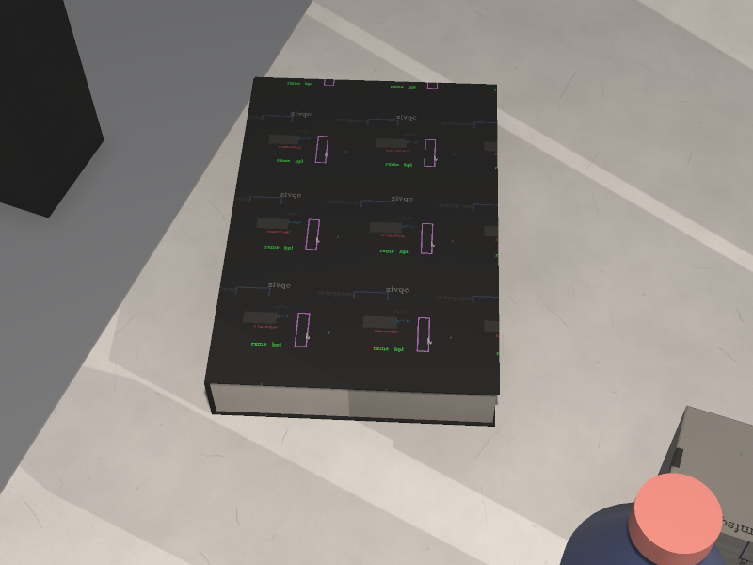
The additional distance from the camera to the point at (455,28), beyond the point at (452,332), is 7.7 in.
Of the point at (159,250) and the point at (289,512), the camera is closer to the point at (289,512).
In camera coordinates, the book at pixel (361,255) has a depth of 26.8 in.
